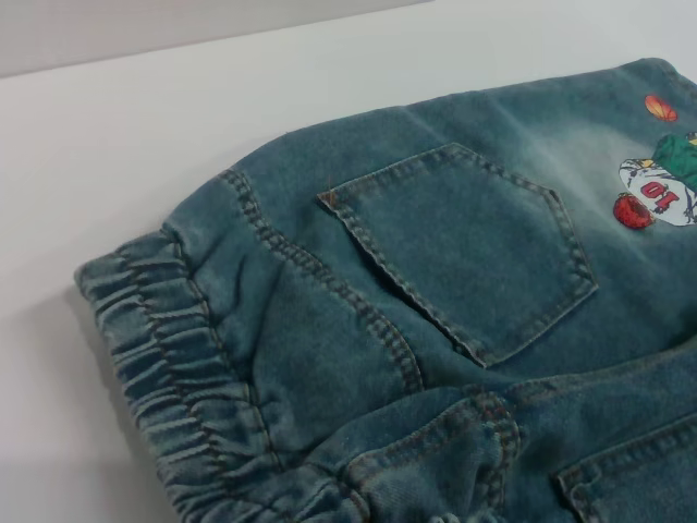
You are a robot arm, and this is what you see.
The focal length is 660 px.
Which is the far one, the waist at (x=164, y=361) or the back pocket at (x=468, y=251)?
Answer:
the back pocket
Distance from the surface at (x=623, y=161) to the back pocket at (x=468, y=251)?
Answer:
~18.5 centimetres
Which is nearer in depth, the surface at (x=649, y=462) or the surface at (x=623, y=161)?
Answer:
the surface at (x=649, y=462)
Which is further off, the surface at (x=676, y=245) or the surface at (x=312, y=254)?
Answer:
the surface at (x=676, y=245)
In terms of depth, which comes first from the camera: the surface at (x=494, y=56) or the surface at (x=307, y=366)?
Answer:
the surface at (x=307, y=366)
